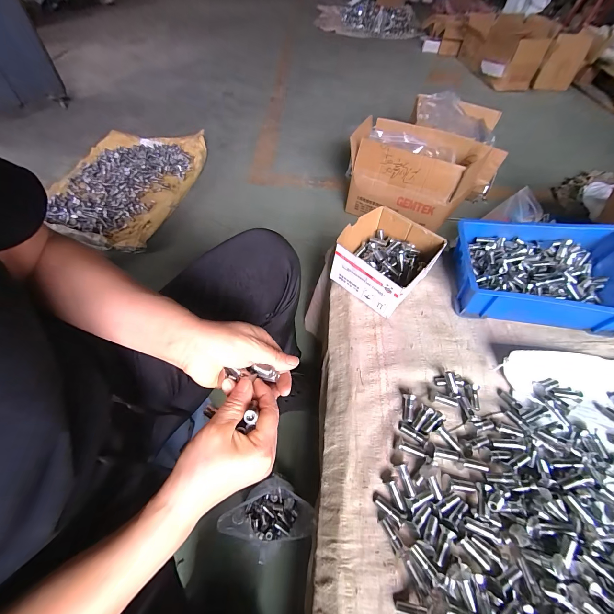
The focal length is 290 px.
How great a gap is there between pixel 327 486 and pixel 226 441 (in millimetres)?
187

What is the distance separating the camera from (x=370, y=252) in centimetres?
51.8

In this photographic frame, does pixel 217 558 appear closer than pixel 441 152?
Yes

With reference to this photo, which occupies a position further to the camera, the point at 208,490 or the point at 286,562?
the point at 286,562

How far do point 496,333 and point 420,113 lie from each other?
1.165 meters

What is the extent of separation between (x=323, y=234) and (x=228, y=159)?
2.510 ft

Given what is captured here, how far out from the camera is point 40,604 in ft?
0.636

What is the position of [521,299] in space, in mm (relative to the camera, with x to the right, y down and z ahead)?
(321, -11, 430)

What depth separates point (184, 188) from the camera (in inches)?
47.00

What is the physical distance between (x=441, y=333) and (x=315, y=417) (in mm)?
353

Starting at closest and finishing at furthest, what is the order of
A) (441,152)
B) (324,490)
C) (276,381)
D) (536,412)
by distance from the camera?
(276,381) → (324,490) → (536,412) → (441,152)

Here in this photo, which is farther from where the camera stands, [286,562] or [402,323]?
[286,562]

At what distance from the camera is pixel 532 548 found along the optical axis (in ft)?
1.007

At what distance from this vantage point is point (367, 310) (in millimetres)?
490

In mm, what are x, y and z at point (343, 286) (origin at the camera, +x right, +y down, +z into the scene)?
(65, -37, 508)

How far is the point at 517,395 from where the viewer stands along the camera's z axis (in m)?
0.417

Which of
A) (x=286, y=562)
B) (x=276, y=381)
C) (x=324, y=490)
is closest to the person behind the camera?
(x=276, y=381)

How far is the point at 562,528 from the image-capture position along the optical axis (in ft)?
1.006

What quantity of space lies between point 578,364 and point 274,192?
1104mm

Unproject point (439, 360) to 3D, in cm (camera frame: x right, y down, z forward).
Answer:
(20.3, 8.3, 44.1)

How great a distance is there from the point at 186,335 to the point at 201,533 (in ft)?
1.666

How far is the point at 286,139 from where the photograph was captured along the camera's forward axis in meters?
1.464

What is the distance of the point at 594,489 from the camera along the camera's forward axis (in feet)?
1.080
